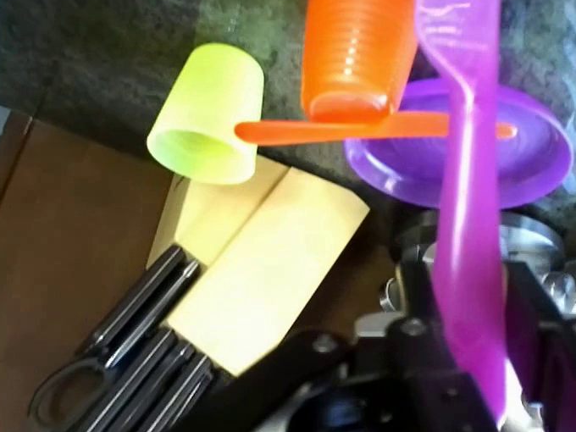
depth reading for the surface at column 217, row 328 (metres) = 0.534
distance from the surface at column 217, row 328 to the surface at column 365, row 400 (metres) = 0.427
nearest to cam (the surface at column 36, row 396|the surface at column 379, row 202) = surface at column 36, row 396
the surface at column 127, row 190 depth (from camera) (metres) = 0.660
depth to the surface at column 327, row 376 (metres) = 0.111
